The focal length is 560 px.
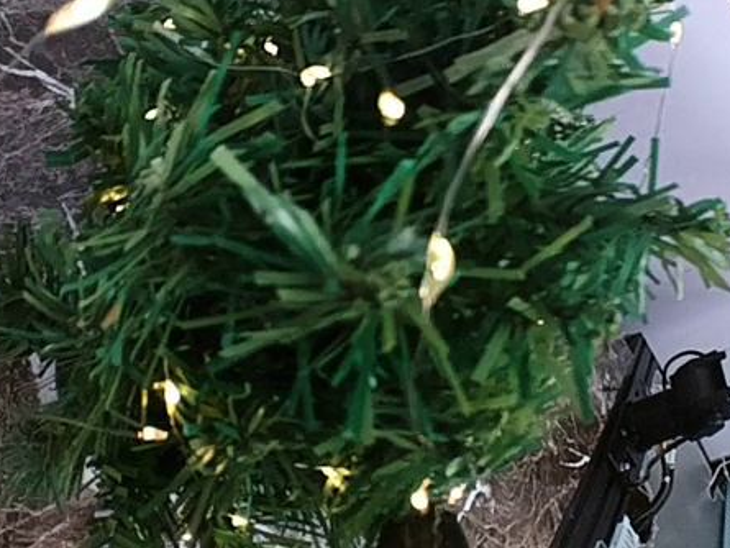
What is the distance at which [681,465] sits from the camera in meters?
0.71

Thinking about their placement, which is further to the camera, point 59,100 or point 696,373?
point 696,373

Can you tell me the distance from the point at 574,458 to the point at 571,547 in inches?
3.93

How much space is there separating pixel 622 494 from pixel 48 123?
25.52 inches

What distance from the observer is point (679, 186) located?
0.71 meters

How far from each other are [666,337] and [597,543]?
428 mm

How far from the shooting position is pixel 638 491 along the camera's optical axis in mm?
576

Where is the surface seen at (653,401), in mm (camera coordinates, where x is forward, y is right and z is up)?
(605, 344, -158)

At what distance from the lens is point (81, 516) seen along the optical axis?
0.767ft

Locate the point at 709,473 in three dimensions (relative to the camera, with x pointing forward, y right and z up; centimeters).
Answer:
(76.9, 55.9, -34.0)

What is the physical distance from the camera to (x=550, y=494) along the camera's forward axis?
0.48m

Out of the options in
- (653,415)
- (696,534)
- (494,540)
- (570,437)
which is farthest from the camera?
(696,534)

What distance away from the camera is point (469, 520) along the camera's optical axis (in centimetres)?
39.9

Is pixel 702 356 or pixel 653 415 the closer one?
pixel 702 356

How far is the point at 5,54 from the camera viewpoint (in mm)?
301

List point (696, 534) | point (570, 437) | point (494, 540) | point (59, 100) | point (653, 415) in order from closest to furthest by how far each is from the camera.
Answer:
point (59, 100) < point (494, 540) < point (570, 437) < point (653, 415) < point (696, 534)

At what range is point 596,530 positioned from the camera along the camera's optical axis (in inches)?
19.66

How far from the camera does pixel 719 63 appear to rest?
2.048ft

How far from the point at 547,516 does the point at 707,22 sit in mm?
658

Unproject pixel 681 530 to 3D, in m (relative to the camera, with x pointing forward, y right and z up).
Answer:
(0.623, 0.417, -0.356)

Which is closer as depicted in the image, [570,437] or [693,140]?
[570,437]

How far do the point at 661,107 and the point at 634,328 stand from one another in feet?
1.13

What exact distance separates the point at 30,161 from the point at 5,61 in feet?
0.26
